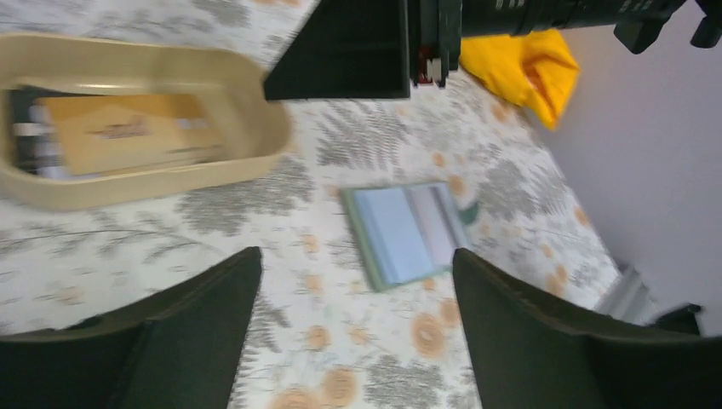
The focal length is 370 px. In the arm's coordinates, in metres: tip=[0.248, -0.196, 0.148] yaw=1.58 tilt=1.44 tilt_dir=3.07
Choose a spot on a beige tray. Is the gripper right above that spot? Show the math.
Beige tray: pixel (68, 64)
Where the gripper would land: (245, 325)
Error right in the image: about -0.150 m
Error up in the image: about 0.140 m
Image right, in the arm's axes = (cos(yaw), sin(yaw)) = (cos(1.58), sin(1.58)) = (-0.009, 1.000)
Image up, in the arm's axes = (-sin(yaw), cos(yaw)) = (-1.000, -0.009)
Move = error right * image right + error up * image up = -0.150 * (-0.009, 1.000) + 0.140 * (-1.000, -0.009) = (-0.139, -0.151) m
Goal = tip + move = (0.248, -0.196) + (-0.139, -0.151) = (0.109, -0.347) m
Length of the move = sqrt((-0.139)^2 + (-0.151)^2) = 0.205 m
Lined up (within 0.02 m)? 0.205 >= 0.02, so no
